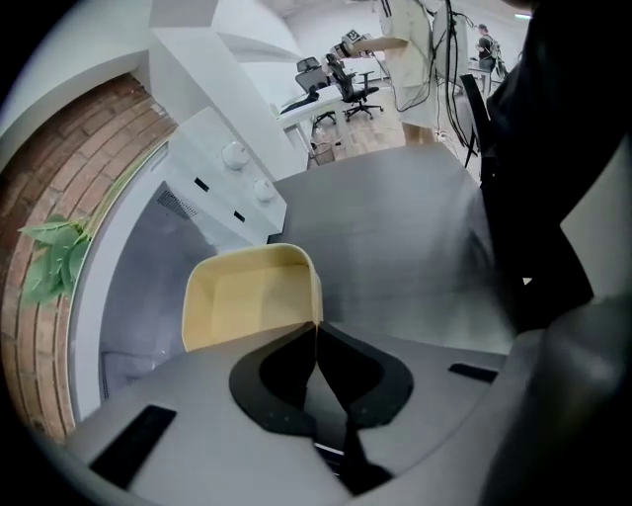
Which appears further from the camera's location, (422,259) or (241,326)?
(422,259)

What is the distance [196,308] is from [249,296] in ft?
0.25

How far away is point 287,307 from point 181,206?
0.20 meters

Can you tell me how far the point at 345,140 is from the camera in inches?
39.04

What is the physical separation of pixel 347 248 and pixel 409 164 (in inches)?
9.67

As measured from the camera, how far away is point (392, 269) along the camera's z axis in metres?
0.20

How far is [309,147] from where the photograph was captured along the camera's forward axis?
5.481ft

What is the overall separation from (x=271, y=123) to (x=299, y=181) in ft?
1.97

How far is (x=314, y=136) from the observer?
1893 millimetres

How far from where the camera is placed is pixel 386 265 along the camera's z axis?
21.0cm

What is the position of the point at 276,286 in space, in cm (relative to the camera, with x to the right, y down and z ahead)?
(-4.2, 3.7, 15.2)

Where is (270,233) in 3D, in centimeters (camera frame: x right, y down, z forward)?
(-9.3, -3.5, 29.5)

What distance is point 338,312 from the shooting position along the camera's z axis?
0.676ft

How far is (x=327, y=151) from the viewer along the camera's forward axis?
142.2 cm

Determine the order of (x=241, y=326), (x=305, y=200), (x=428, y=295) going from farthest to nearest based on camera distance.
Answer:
1. (x=305, y=200)
2. (x=428, y=295)
3. (x=241, y=326)

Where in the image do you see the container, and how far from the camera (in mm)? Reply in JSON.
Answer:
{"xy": [247, 295], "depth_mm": 155}

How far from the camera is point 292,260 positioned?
0.492 ft

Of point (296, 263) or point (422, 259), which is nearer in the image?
point (296, 263)
